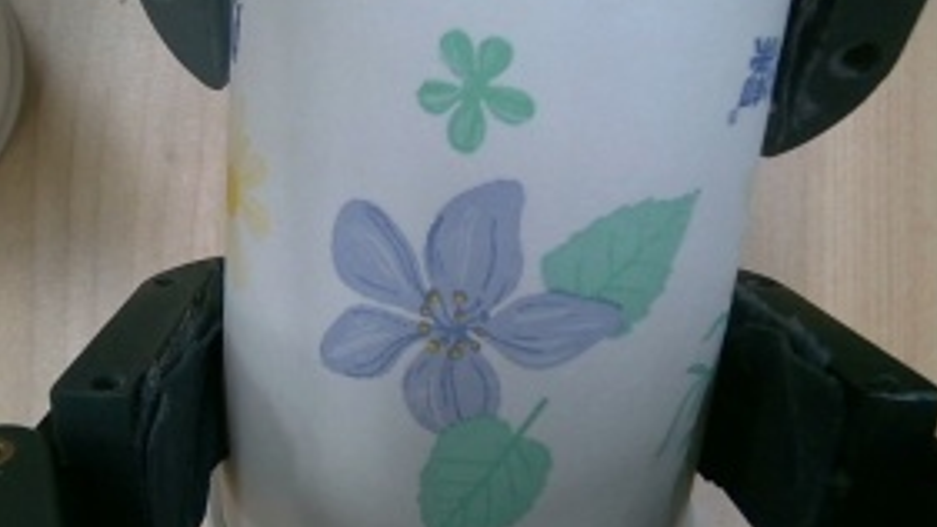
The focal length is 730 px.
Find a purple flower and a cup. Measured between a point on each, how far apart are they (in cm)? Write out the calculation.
Purple flower: pixel (441, 311), depth ≈ 5.7 cm
Cup: pixel (505, 65), depth ≈ 5.2 cm
Offset in the image plane ≈ 1.8 cm
Depth offset = 5.7 - 5.2 = 0.5 cm
Total distance = √(offset in the image plane² + depth offset²) = √(1.8² + 0.5²) = 1.9 cm
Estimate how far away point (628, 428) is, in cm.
6.3
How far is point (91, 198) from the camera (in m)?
0.164
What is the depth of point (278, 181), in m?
0.061
